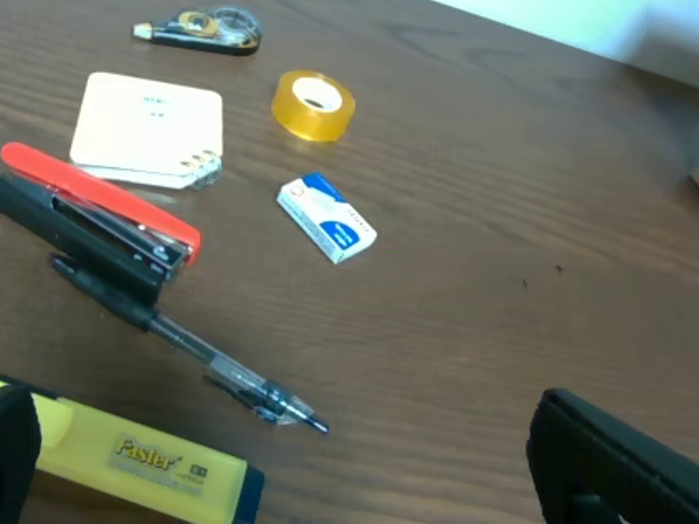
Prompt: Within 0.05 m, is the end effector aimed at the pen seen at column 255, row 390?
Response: No

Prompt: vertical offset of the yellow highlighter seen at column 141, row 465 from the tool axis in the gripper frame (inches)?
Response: Go 3.5 in down.

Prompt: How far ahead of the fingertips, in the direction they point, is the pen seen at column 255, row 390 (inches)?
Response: Still 4.1 in.

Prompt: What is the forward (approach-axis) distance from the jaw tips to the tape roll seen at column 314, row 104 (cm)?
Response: Roughly 28.6 cm ahead of the tips.

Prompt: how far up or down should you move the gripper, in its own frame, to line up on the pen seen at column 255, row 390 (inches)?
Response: It's 3.6 in down.

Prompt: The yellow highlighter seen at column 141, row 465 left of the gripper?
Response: Yes

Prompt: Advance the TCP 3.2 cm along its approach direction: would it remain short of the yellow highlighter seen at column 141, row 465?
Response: Yes

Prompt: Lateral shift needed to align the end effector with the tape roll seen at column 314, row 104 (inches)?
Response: Roughly 0.9 in right.

